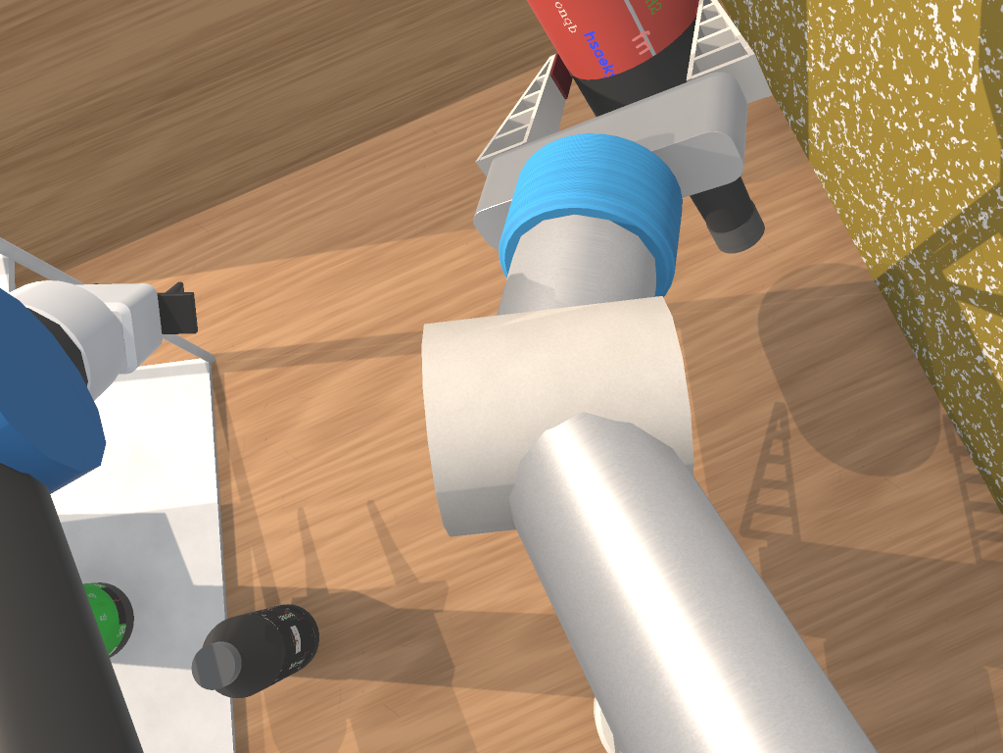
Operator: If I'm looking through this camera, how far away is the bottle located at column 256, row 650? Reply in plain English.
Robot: It's about 628 mm away.
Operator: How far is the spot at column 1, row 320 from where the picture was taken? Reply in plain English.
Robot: 299 mm or so.
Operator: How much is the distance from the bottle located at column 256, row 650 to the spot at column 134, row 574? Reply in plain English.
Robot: About 209 mm apart.
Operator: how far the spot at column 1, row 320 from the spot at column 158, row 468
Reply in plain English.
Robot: 520 mm
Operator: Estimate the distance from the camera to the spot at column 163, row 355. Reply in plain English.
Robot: It's roughly 815 mm from the lens.
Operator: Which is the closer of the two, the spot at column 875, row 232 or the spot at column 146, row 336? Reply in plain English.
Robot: The spot at column 146, row 336, by the look of it.
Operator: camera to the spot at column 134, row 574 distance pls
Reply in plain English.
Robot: I'd say 774 mm.
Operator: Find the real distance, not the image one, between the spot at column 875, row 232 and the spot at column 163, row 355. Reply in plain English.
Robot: Just about 645 mm.
